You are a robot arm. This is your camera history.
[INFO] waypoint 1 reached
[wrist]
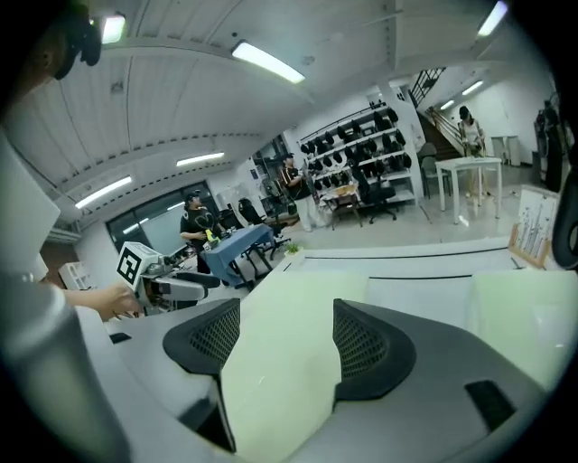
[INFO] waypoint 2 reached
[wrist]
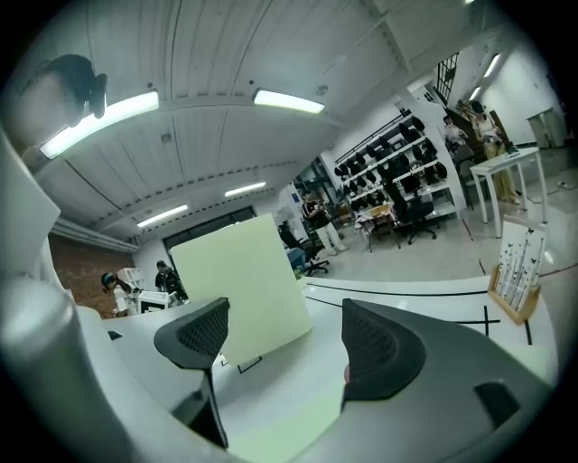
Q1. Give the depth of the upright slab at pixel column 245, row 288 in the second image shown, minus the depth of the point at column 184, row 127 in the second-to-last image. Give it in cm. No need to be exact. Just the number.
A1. -146

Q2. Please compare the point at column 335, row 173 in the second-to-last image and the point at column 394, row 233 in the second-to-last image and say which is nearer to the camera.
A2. point at column 394, row 233 in the second-to-last image

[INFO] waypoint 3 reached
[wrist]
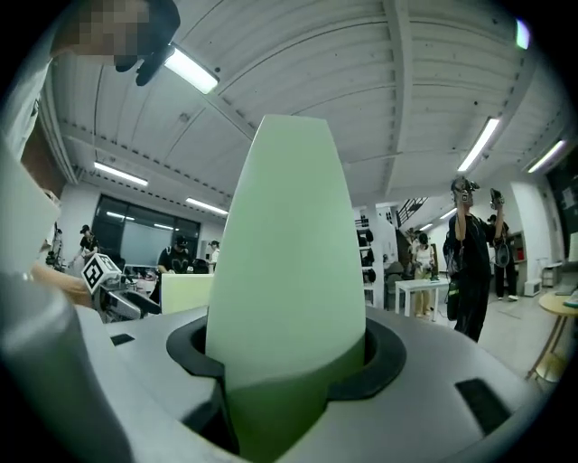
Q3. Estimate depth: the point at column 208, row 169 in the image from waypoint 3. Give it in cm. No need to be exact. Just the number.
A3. 236

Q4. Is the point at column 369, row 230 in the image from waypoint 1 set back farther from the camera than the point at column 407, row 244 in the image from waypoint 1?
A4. Yes.

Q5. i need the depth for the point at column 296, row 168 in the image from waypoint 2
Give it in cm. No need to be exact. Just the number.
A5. 422

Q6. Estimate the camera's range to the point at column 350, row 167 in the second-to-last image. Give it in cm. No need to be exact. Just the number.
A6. 252

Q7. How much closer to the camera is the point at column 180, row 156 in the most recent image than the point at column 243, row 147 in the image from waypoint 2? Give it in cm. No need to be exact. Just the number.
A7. 50

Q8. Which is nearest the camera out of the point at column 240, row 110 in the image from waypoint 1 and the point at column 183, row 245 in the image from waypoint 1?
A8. point at column 240, row 110 in the image from waypoint 1

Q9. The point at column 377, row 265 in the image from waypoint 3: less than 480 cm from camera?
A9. Yes.

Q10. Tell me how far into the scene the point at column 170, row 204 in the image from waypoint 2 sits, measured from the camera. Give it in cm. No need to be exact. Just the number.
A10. 284

